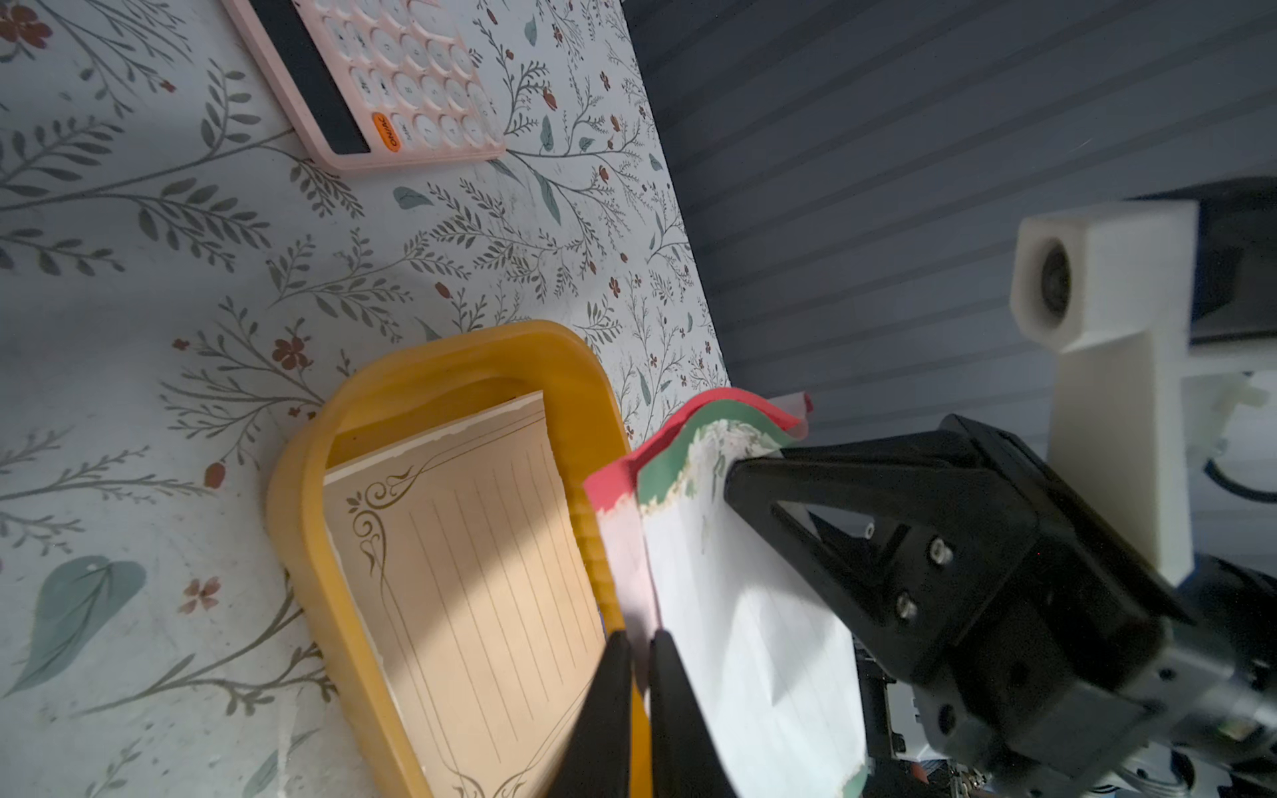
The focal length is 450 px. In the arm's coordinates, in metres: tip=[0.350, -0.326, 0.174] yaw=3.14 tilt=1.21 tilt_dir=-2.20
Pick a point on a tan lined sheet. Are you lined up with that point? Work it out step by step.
Tan lined sheet: pixel (454, 544)
Where the gripper would land if lowered vertically: (635, 651)
Offset right in the picture ~ 0.050 m (as if seen from straight overhead; perspective puts the point's pixel left of the landing spot)
Offset up in the picture ~ 0.032 m
Picture right, in the arm's axes = (cos(yaw), sin(yaw)) = (cos(3.14), sin(3.14)) = (-1.000, 0.002)
Picture up, in the arm's axes = (-sin(yaw), cos(yaw)) = (-0.002, -1.000)
Move = offset right * picture right + offset up * picture up = 0.050 * (-1.000, 0.002) + 0.032 * (-0.002, -1.000) = (-0.050, -0.032) m
New position = tip + move = (0.350, -0.326) + (-0.050, -0.032) = (0.300, -0.358) m
Length of the move = sqrt((-0.050)**2 + (-0.032)**2) = 0.059 m
Lined up (within 0.02 m)? 0.059 >= 0.02, so no
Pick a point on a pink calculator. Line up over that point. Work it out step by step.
Pink calculator: pixel (366, 64)
Where the gripper would land if lowered vertically: (635, 651)
Offset right in the picture ~ -0.041 m
Offset up in the picture ~ 0.234 m
Picture right, in the arm's axes = (cos(yaw), sin(yaw)) = (cos(3.14), sin(3.14)) = (-1.000, 0.002)
Picture up, in the arm's axes = (-sin(yaw), cos(yaw)) = (-0.002, -1.000)
Move = offset right * picture right + offset up * picture up = -0.041 * (-1.000, 0.002) + 0.234 * (-0.002, -1.000) = (0.041, -0.234) m
New position = tip + move = (0.350, -0.326) + (0.041, -0.234) = (0.391, -0.560) m
Length of the move = sqrt(0.041**2 + (-0.234)**2) = 0.238 m
Lined up before the move (within 0.02 m)? 0.238 >= 0.02, so no
